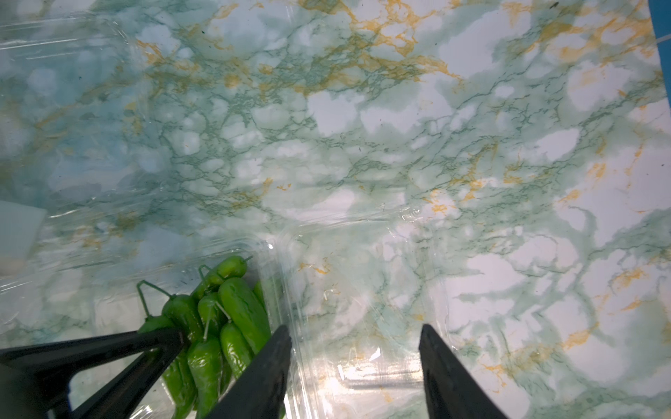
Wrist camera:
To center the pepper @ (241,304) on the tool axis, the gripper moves 85mm to the left and 61mm down.
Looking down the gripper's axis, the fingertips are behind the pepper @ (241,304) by 71mm.
